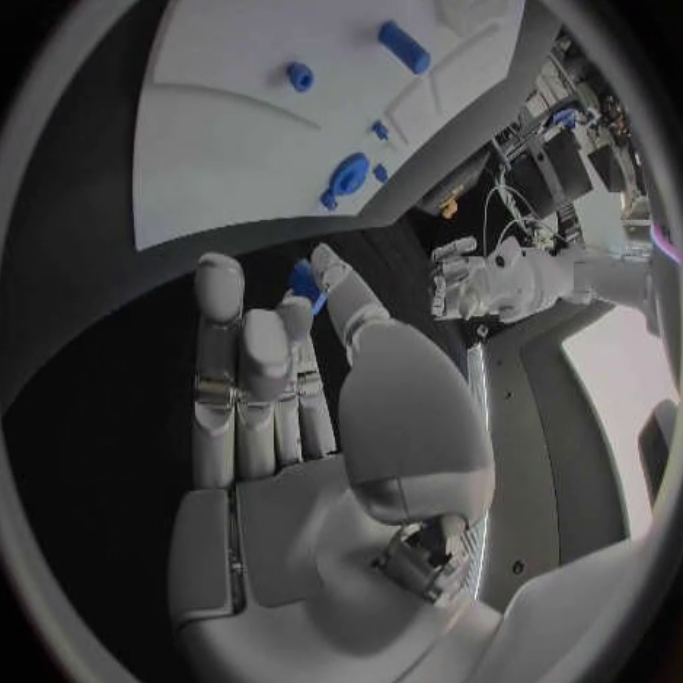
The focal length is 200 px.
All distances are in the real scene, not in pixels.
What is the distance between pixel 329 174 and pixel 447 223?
2.727 m

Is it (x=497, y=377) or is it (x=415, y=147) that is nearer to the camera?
(x=415, y=147)

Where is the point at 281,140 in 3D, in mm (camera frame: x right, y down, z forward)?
(-48, -134, 126)

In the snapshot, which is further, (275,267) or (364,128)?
(275,267)

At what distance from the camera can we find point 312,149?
0.158 m

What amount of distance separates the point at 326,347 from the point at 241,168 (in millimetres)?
646

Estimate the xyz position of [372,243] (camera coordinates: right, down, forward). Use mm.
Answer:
(225, -570, 1365)

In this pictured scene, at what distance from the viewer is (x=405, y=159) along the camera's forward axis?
11.41 inches

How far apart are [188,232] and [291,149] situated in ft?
0.367

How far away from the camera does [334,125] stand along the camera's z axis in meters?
0.143

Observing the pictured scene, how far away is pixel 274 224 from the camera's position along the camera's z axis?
0.241m

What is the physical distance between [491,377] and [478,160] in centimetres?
204.8

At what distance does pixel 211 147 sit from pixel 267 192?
0.085 metres

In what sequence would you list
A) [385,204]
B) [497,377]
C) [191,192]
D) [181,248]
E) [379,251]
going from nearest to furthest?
[191,192] → [181,248] → [385,204] → [379,251] → [497,377]

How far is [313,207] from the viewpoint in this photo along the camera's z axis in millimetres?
261

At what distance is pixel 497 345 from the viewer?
2370mm

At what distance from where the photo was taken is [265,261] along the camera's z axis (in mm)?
697

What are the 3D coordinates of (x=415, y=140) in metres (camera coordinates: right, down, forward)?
(0.122, -0.258, 0.242)

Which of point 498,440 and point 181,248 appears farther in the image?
point 498,440

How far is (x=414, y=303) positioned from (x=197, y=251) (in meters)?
1.633

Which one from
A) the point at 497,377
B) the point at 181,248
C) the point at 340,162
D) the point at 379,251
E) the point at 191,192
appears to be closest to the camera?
the point at 191,192

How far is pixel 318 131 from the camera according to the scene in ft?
0.462

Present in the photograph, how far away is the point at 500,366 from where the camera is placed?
2.117 m
